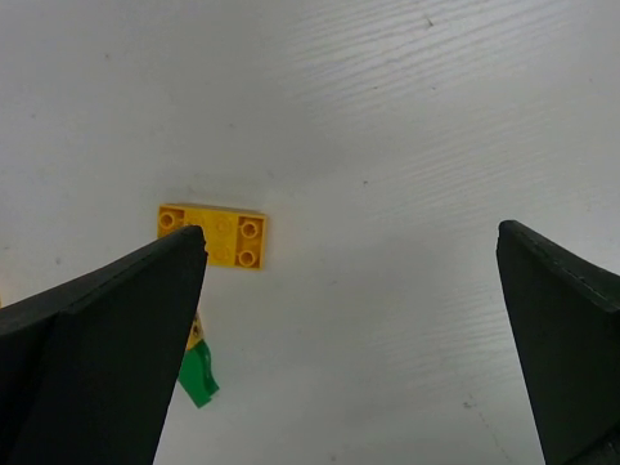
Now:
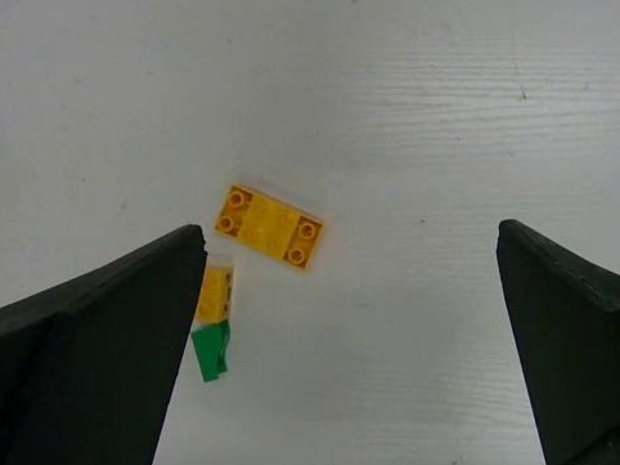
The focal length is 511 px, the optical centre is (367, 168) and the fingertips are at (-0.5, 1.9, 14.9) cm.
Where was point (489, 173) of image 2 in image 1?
[418, 113]
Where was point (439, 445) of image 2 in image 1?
[445, 392]
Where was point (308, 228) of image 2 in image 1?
[250, 226]
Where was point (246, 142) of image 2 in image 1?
[161, 157]
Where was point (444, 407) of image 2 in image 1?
[441, 356]
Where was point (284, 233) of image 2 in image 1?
[228, 239]
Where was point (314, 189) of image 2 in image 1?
[247, 185]
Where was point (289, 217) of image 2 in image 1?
[228, 221]
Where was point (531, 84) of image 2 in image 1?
[434, 8]
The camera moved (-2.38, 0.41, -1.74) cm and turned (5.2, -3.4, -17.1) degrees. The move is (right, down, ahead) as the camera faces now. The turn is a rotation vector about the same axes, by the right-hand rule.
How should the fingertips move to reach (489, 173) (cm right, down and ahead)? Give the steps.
In image 1: (418, 113)
Lens distortion: small
Corrected for the turn = (418, 113) rotated by (-5.2, 3.4, 17.1) degrees = (455, 181)
Parallax in x = 455 - 489 = -34 px
Pixels from centre = 455 - 367 = 88 px
Depth = (focal length · move right - pixels from centre · move ahead) / parallax = (511 · (-2.38) - 88 · (-1.74)) / (-34) = (-1216.18 - (-153.12)) / (-34) = -1063.06 / (-34) = 31.3 cm
Right of the camera = (x - centre x) · depth / focal length = (489 - 367) · 31.3 / 511 = 7.5 cm
Down from the camera = (y - centre y) · depth / focal length = (173 - 168) · 31.3 / 511 = 0.3 cm
From the fingertips = (right, down, depth) - fingertips = (7.5, 0.3, 31.3) - (-0.5, 1.9, 14.9) = (8.0, -1.6, 16.4) cm
Between the fingers? no
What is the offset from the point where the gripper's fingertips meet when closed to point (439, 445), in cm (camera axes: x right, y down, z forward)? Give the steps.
In image 1: (445, 392)
Lens distortion: small
Corrected for the turn = (445, 392) rotated by (-5.2, 3.4, 17.1) degrees = (400, 470)
Parallax in x = 400 - 439 = -39 px
Pixels from centre = 400 - 367 = 33 px
Depth = (focal length · move right - pixels from centre · move ahead) / parallax = (511 · (-2.38) - 33 · (-1.74)) / (-39) = (-1216.18 - (-57.42)) / (-39) = -1158.76 / (-39) = 29.7 cm
Right of the camera = (x - centre x) · depth / focal length = (439 - 367) · 29.7 / 511 = 4.2 cm
Down from the camera = (y - centre y) · depth / focal length = (445 - 168) · 29.7 / 511 = 16.1 cm
From the fingertips = (right, down, depth) - fingertips = (4.2, 16.1, 29.7) - (-0.5, 1.9, 14.9) = (4.7, 14.2, 14.8) cm
Between the fingers? no
